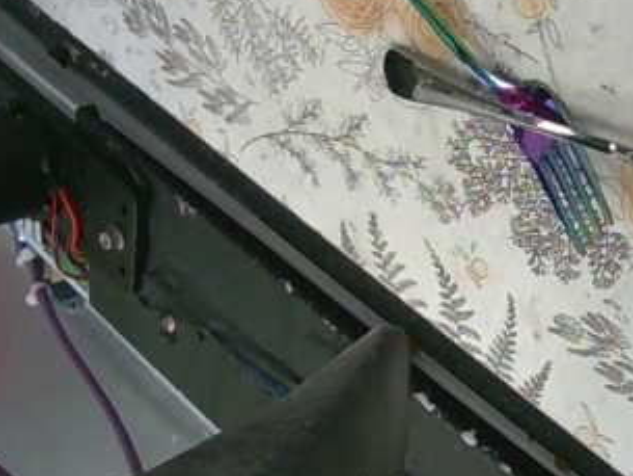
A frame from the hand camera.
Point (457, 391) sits 37.6 centimetres from the camera.
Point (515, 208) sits 31.1 centimetres from the camera.
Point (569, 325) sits 30.8 centimetres from the camera.
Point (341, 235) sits 39.0 centimetres from the camera.
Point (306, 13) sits 36.5 centimetres from the camera.
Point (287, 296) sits 43.1 centimetres from the camera.
